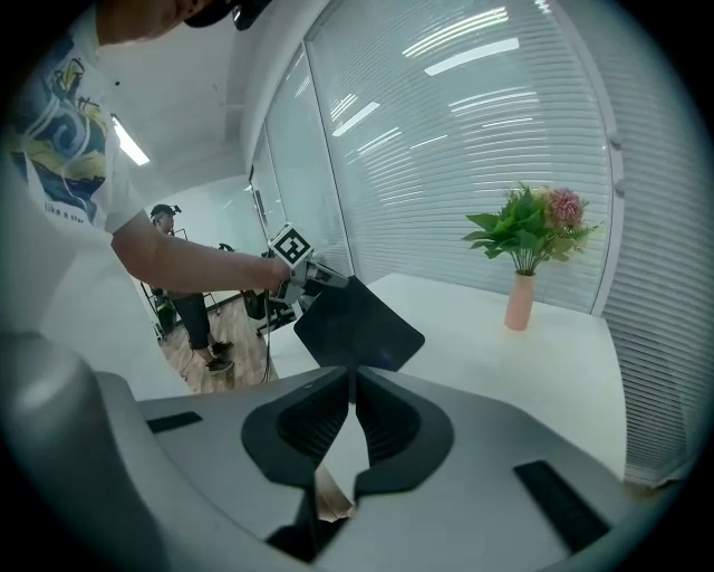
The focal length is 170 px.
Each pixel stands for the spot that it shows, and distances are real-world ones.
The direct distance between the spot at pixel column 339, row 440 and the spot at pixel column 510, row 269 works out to 61.7 cm.
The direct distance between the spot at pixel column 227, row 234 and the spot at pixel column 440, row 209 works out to 426.2 cm.
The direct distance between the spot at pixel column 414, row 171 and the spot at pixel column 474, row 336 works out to 58.7 cm.
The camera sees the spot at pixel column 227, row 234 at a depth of 318.1 cm.
